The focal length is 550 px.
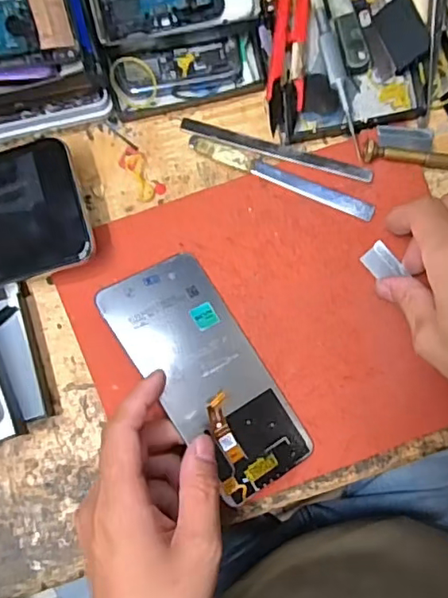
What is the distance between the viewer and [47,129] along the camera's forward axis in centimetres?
39.7

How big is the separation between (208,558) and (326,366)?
0.147 metres

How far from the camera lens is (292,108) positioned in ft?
1.248

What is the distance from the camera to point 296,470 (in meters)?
0.355

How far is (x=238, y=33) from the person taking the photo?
0.392m

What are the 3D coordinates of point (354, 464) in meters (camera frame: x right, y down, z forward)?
(0.089, 0.113, 0.356)

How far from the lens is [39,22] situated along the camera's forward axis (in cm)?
34.6

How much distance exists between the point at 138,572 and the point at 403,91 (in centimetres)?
34.2

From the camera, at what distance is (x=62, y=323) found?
0.383m

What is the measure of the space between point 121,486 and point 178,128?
23.9 centimetres

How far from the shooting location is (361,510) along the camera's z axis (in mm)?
499

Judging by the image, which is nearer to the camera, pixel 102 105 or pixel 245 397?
pixel 245 397

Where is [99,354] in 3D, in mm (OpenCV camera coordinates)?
(-81, 39, 374)

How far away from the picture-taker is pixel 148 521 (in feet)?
0.910

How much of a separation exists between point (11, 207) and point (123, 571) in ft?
1.063

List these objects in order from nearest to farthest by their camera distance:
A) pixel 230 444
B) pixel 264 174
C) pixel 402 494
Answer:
pixel 230 444
pixel 264 174
pixel 402 494

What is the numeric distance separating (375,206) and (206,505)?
22.4 cm

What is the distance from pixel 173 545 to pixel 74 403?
0.433ft

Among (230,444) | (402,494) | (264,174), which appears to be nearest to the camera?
(230,444)

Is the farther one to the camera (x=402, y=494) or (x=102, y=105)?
(x=402, y=494)

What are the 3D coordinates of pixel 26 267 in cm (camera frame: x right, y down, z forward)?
(-11.8, -1.5, 36.2)

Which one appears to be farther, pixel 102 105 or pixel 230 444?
pixel 102 105

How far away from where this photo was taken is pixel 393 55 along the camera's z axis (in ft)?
1.271
